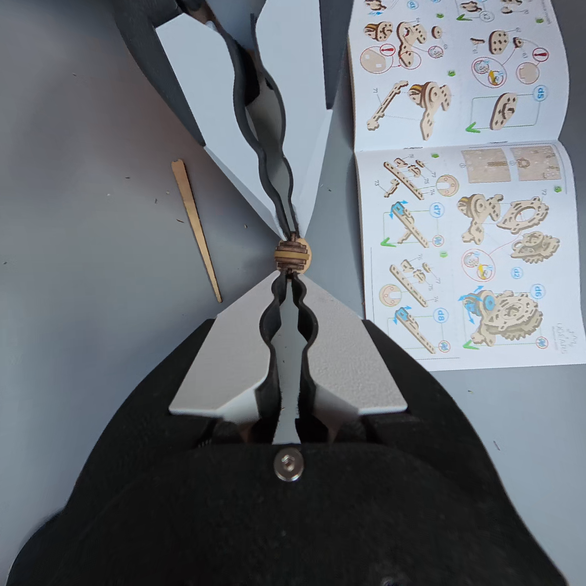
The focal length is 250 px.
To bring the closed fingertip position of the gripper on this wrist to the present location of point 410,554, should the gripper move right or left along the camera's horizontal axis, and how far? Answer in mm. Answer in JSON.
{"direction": "right", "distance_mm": 20}

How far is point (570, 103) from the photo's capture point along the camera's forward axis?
0.17 meters

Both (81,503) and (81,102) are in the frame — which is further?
(81,102)

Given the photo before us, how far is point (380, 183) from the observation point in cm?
16.5

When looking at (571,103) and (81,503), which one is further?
(571,103)

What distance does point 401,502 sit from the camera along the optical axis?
0.148 feet

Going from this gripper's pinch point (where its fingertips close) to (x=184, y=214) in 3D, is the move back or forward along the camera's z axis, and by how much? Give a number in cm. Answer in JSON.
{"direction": "forward", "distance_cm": 2.0}

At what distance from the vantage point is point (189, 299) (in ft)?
0.55

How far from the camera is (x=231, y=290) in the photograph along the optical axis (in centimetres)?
16.9

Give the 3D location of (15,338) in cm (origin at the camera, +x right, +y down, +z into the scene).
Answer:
(-18.9, 3.1, 16.8)

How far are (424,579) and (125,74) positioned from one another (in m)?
0.29

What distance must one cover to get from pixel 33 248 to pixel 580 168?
1.266 feet

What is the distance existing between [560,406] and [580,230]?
0.12 meters

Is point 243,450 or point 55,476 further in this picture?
point 55,476

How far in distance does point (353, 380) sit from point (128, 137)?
0.726 feet

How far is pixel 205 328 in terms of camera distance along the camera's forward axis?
0.09 meters

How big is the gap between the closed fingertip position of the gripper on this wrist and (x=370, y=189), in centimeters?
7.8

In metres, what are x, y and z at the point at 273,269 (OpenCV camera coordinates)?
(-0.013, -0.016, 0.170)

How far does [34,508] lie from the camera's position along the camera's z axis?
0.521 ft

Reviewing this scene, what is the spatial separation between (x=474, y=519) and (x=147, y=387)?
7.9 centimetres

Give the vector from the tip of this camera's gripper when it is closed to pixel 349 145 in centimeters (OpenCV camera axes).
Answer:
(4.2, -9.3, 2.3)

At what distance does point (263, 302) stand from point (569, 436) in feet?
0.71

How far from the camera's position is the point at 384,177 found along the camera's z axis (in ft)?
0.55

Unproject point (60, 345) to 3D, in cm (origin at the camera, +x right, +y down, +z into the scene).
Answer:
(-15.8, 3.6, 16.7)

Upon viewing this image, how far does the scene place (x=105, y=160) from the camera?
0.18 meters
